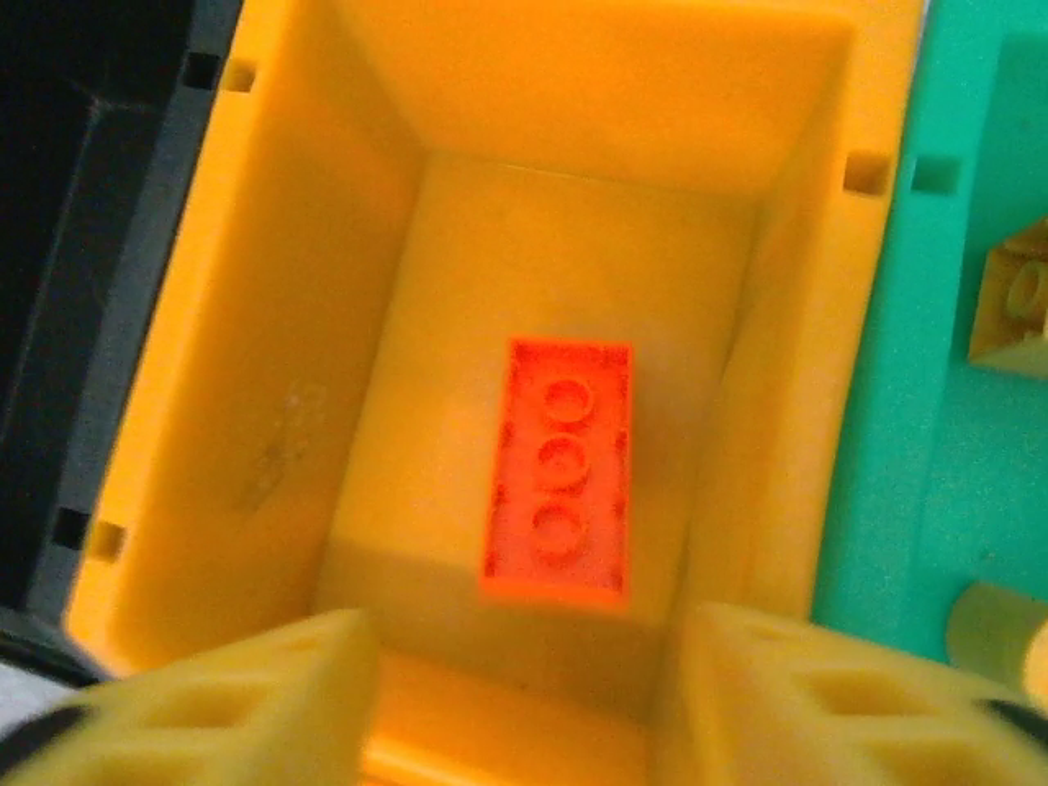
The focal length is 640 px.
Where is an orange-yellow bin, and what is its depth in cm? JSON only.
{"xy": [215, 328], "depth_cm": 11.9}
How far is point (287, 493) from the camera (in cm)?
15.6
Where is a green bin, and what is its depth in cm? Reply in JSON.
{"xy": [917, 411], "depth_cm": 9.4}
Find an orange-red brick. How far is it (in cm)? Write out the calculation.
Position in the image: (557, 467)
Endpoints: (553, 596), (571, 342)
Size in the image = √((571 - 553)² + (596 - 342)²) = 255 px
Actual size ≈ 5.5 cm
Depth = focal length × actual size / size in the image = 640 × 5.5 / 255 = 13.8 cm
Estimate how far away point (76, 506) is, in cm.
11.5
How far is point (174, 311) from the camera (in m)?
0.115
